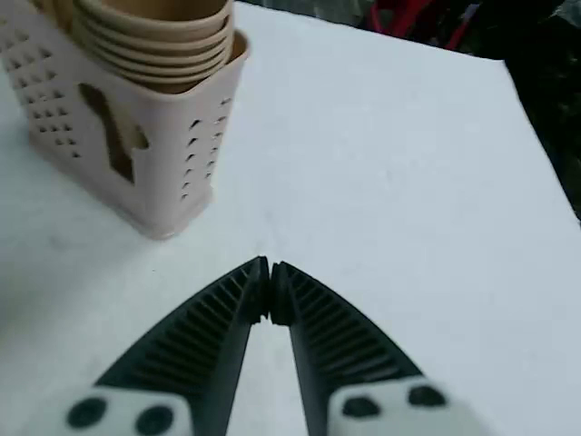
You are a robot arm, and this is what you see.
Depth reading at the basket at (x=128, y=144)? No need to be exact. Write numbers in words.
Twenty-four centimetres.

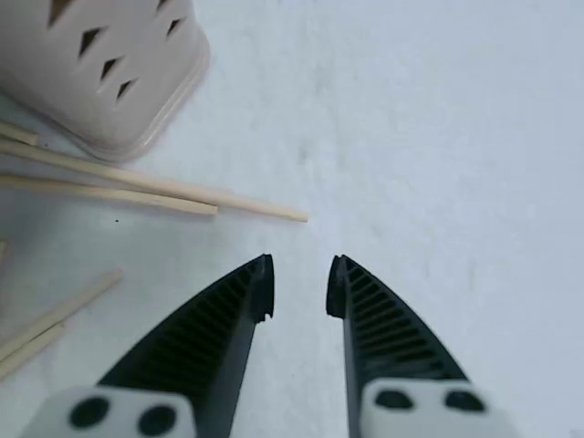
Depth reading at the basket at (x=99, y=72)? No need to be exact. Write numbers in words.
Twelve centimetres.

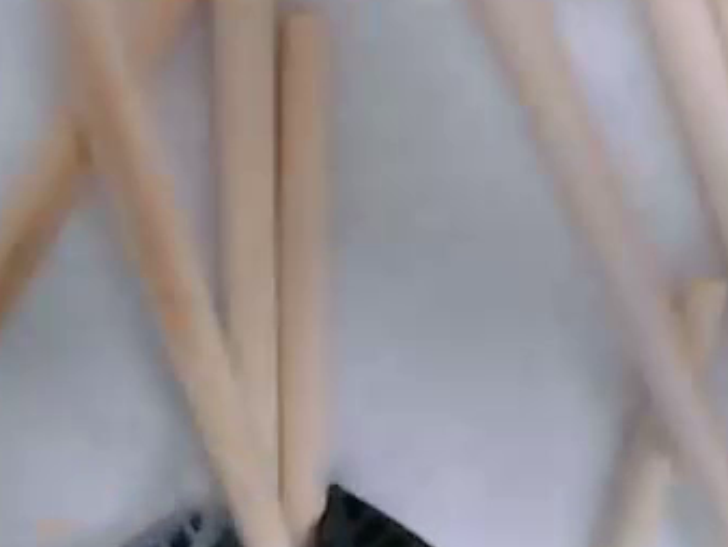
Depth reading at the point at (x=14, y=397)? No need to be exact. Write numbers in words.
Eleven centimetres.

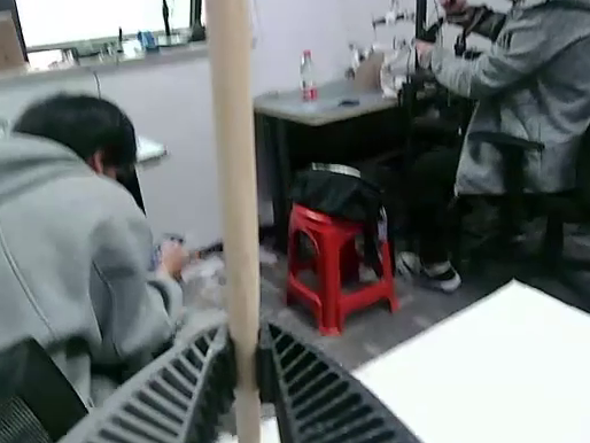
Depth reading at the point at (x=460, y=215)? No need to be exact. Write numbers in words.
Two hundred ten centimetres.

